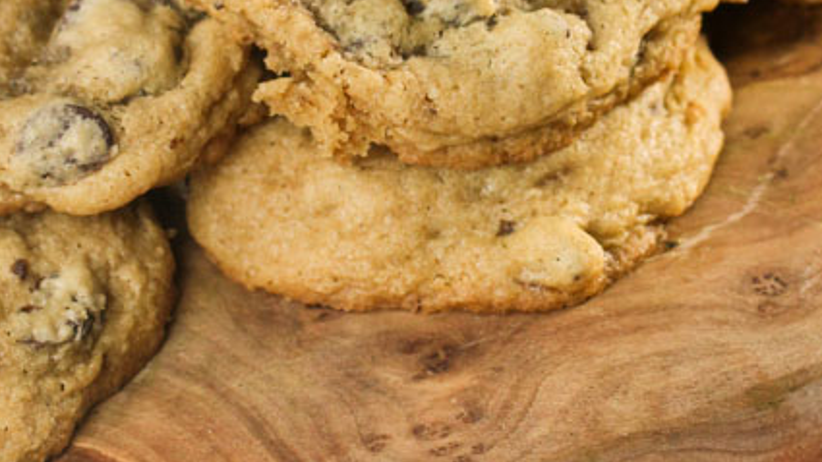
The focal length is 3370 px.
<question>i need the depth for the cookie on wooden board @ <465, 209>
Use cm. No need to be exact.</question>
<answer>46 centimeters</answer>
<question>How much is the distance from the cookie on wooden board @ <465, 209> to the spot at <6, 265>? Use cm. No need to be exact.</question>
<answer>6 centimeters</answer>
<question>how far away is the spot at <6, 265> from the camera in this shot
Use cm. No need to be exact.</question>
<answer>45 centimeters</answer>
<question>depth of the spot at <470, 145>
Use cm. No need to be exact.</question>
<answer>46 centimeters</answer>
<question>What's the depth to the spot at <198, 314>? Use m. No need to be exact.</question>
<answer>0.46 meters</answer>
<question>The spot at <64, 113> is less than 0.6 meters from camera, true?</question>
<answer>yes</answer>
